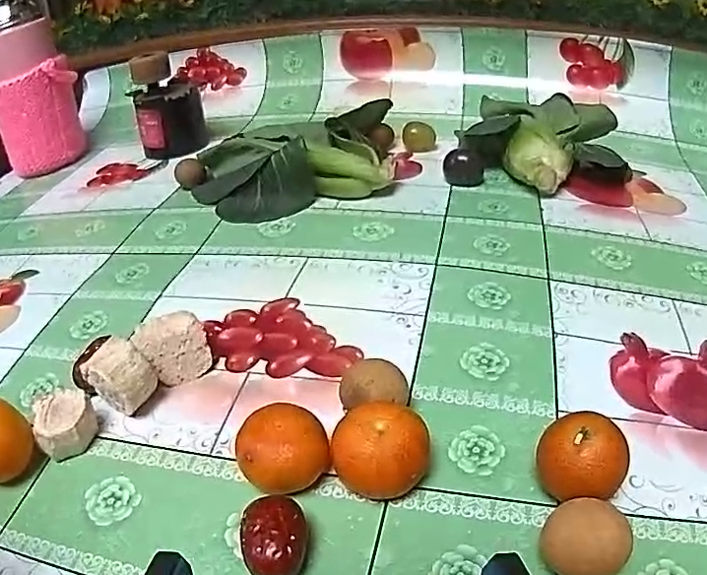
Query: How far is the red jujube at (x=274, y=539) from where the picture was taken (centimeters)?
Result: Around 16.4 cm.
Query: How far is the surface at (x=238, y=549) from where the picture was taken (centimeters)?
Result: Around 17.9 cm.
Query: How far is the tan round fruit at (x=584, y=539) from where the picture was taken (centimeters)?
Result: Around 15.4 cm.
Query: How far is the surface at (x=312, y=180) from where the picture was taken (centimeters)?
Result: Around 38.2 cm.
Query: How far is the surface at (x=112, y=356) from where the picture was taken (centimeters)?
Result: Around 22.5 cm.
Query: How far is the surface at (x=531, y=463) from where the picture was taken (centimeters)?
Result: Around 20.5 cm.
